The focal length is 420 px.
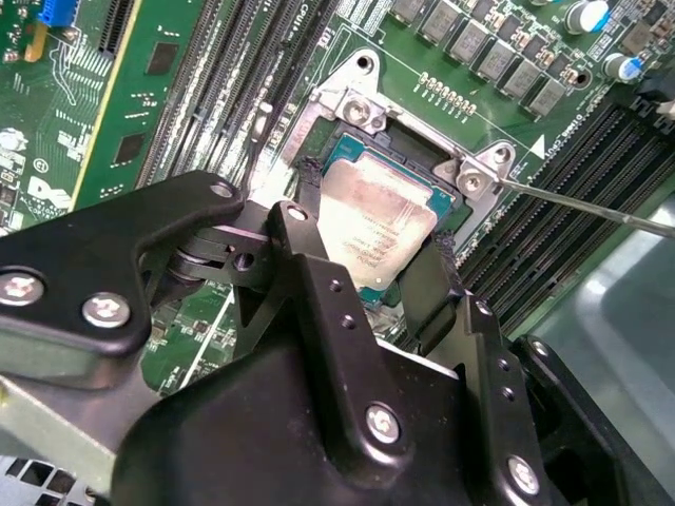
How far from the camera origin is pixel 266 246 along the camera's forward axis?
10.5 centimetres

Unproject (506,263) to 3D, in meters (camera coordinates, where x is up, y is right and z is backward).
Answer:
(-0.005, 0.066, -0.162)

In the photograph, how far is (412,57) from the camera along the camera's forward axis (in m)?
0.130

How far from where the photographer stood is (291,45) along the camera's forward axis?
127mm

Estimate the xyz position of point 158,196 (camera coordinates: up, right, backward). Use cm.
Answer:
(1.2, -3.8, -9.0)

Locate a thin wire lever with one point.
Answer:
(591, 206)

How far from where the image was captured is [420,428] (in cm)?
7.4

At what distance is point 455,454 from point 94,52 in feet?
0.493

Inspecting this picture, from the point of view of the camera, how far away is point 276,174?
0.483ft

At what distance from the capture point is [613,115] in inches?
5.27

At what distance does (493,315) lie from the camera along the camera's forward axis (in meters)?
0.120

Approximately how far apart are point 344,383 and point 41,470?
0.241 m

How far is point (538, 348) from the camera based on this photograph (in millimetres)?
115

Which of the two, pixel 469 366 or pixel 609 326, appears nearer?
pixel 469 366

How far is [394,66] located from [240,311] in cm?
8.8

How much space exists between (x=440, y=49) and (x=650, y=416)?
0.129 meters

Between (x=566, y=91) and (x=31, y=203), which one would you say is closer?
(x=566, y=91)

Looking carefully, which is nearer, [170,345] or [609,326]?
[609,326]
